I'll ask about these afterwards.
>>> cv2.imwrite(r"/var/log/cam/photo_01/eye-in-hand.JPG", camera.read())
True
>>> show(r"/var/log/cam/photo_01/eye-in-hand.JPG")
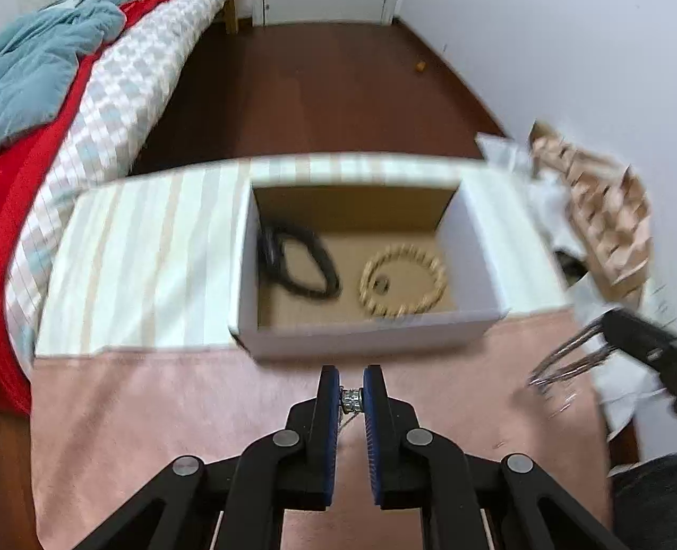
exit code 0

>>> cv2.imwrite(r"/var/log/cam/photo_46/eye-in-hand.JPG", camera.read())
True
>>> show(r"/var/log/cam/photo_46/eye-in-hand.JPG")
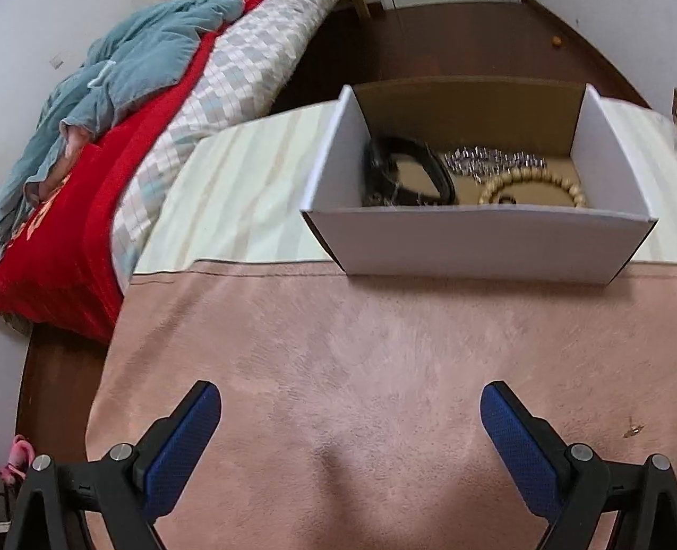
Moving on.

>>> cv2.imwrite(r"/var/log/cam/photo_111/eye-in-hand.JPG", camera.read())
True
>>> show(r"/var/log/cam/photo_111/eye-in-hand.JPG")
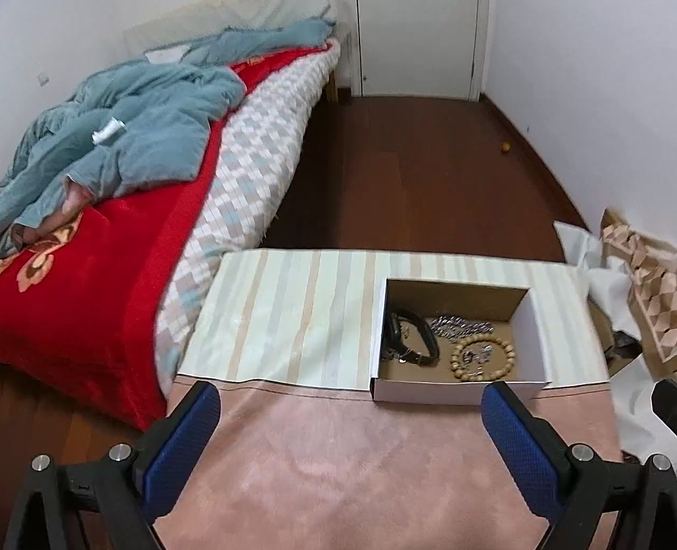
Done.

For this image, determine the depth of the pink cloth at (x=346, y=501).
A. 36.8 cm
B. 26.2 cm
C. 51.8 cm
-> B
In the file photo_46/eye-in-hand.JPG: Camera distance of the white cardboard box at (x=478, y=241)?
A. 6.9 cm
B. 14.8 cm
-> B
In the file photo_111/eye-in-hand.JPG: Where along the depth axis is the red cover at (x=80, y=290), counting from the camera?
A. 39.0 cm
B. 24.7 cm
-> A
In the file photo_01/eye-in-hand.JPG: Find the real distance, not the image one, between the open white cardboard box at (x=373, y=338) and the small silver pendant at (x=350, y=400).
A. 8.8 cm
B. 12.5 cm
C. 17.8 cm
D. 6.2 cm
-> A
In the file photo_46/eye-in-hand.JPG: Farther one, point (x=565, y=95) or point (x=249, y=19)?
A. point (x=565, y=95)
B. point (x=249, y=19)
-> B
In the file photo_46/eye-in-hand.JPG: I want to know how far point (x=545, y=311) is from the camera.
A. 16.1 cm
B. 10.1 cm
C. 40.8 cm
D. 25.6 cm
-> A
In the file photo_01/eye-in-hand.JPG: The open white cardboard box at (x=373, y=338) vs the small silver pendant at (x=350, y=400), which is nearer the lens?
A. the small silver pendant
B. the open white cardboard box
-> A
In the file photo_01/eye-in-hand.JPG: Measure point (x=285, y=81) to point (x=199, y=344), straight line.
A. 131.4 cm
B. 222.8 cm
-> A
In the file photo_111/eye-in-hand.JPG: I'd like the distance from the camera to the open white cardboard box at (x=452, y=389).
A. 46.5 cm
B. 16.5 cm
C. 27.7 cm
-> C
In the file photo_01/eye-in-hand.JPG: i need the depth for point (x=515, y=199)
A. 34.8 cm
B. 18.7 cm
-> A
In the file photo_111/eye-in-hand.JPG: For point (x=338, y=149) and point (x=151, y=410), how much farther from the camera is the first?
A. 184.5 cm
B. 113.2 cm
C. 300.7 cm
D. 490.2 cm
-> B
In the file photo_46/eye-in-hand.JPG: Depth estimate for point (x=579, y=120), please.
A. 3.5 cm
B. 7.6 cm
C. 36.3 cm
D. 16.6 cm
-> D
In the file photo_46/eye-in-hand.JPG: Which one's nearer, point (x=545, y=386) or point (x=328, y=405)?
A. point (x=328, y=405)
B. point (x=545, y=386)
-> B
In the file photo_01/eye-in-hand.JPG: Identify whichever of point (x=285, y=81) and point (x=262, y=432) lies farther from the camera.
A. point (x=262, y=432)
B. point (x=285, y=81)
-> B
